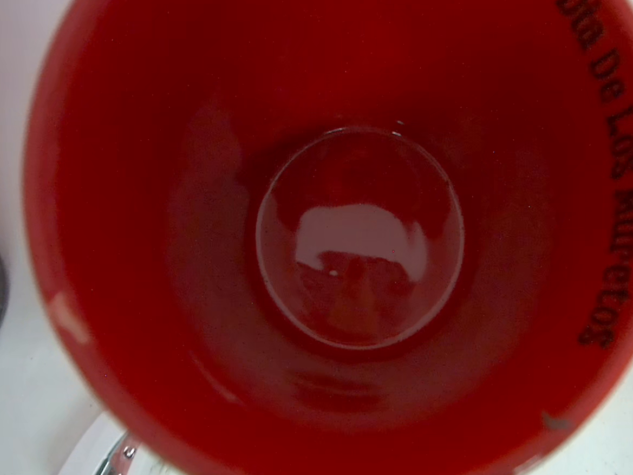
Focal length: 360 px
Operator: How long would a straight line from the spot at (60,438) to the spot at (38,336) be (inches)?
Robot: About 1.8 inches.
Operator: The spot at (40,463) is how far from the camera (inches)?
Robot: The camera is 7.3 inches from the spot at (40,463).
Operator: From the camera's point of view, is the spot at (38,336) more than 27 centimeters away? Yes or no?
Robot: No.
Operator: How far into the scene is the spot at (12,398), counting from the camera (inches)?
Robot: Looks like 7.6 inches.
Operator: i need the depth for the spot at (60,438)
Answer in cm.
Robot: Close to 18.6 centimeters.
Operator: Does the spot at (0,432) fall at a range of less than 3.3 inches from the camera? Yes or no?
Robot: No.
